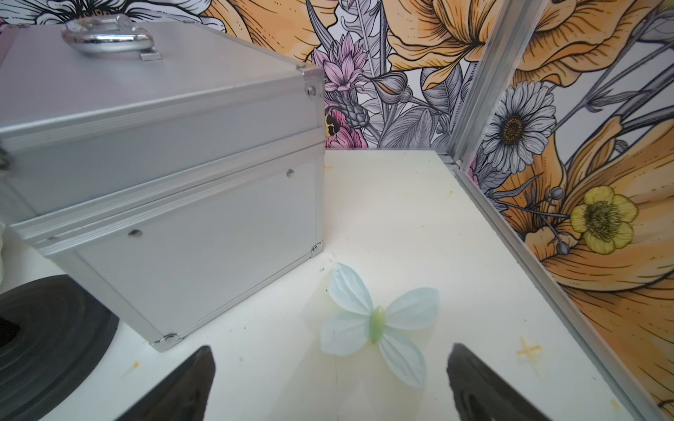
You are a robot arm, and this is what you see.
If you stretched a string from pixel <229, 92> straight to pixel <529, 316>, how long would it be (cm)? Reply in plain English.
Taking depth into account, pixel <229, 92> and pixel <529, 316> are 28.5 cm apart.
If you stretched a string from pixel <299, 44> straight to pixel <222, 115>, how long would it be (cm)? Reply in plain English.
Taking depth into account, pixel <299, 44> and pixel <222, 115> are 30.6 cm apart.
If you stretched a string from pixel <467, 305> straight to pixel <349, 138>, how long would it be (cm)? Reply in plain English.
Taking depth into account, pixel <467, 305> and pixel <349, 138> are 34.3 cm apart.
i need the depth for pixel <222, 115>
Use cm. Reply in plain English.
Along the camera's viewing axis, pixel <222, 115> is 12.6 cm out.
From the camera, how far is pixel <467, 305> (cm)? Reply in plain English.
By my estimate, pixel <467, 305> is 21.6 cm from the camera.
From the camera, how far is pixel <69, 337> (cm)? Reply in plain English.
In this image, the depth of pixel <69, 337> is roughly 17.0 cm.
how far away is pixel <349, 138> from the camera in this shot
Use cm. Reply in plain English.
The camera sees pixel <349, 138> at a depth of 46.3 cm.
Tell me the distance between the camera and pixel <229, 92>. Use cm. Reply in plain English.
By my estimate, pixel <229, 92> is 12.2 cm from the camera.
